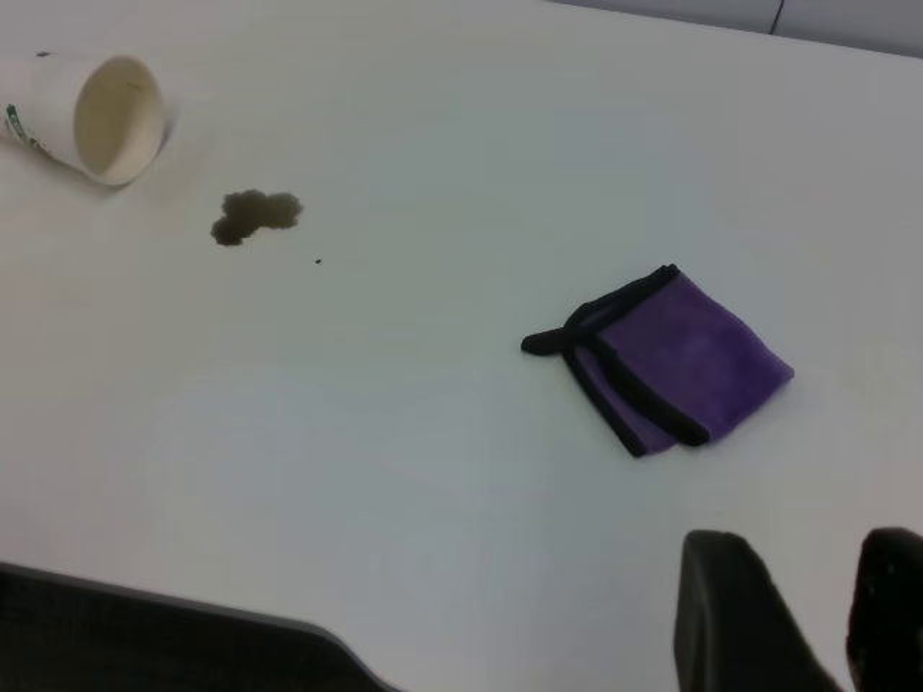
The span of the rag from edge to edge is 0.118 m.
